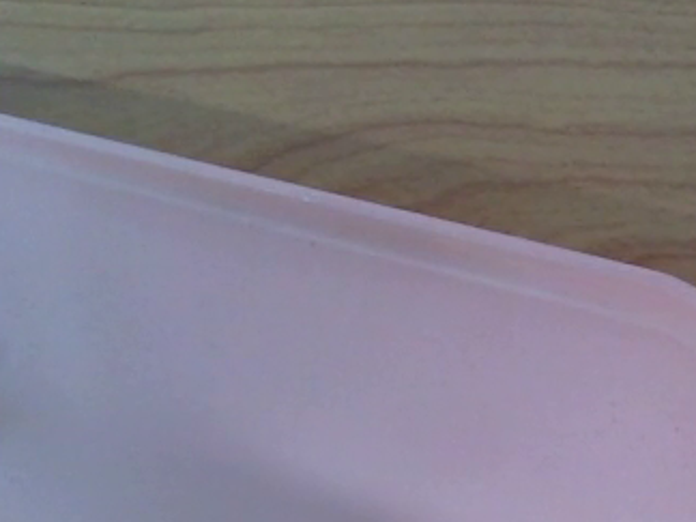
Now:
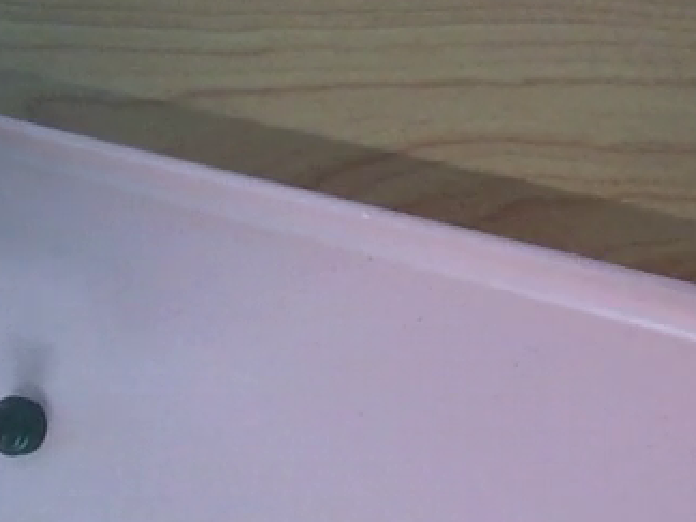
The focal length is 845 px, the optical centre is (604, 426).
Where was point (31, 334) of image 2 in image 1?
out of view
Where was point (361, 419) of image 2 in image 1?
[305, 409]
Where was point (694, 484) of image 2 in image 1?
[643, 470]
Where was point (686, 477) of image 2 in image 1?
[635, 463]
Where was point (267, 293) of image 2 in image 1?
[207, 279]
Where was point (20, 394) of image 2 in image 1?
out of view
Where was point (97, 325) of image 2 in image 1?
[29, 314]
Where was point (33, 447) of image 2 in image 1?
out of view
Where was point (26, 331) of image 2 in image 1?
out of view
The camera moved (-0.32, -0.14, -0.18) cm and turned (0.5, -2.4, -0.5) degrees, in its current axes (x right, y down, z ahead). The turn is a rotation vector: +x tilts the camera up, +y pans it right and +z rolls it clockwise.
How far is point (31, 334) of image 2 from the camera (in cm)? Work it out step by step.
Same point in image 1: out of view, so can't triangulate
Depth ≈ 22.3 cm
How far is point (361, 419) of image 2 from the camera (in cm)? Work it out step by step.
Same point in image 1: (305, 409)
Lens distortion: small
Corrected for the turn = (305, 409) rotated by (-0.5, 2.4, 0.5) degrees = (344, 414)
Disparity in x = 344 - 361 = -17 px
Pixels from centre = 344 - 604 = -260 px
Depth = (focal length × move right - pixels from centre × move ahead) / disparity = (845 × (-0.32) - (-260) × (-0.18)) / (-17) = (-270.4 - 46.8) / (-17) = -317.2 / (-17) = 18.7 cm
